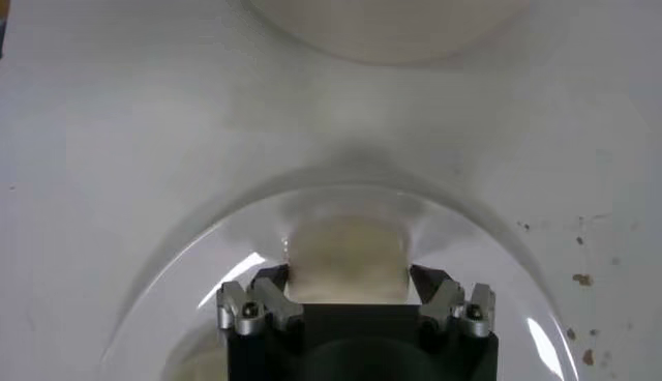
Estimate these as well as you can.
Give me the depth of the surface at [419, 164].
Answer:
Roughly 262 millimeters
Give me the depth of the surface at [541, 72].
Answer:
Roughly 280 millimeters
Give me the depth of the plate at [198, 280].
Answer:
Roughly 225 millimeters
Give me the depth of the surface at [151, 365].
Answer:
Roughly 216 millimeters
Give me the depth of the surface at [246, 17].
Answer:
Roughly 271 millimeters
